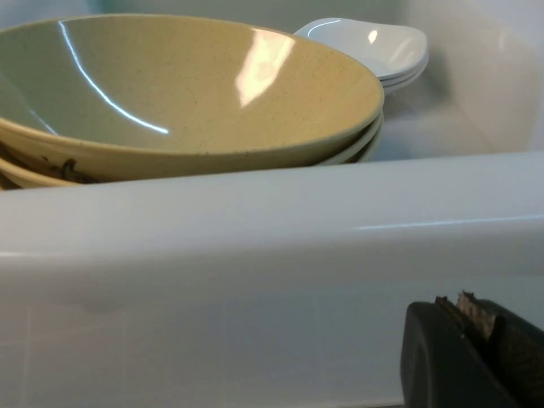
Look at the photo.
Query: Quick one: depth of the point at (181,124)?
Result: The point at (181,124) sits about 34.3 cm away.
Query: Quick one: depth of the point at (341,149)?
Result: The point at (341,149) sits about 22.5 cm away.
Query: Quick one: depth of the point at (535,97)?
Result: The point at (535,97) sits about 35.7 cm away.
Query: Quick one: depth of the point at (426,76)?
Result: The point at (426,76) sits about 51.5 cm away.
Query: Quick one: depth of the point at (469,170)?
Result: The point at (469,170) sits about 14.1 cm away.
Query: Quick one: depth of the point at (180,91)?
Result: The point at (180,91) sits about 35.1 cm away.
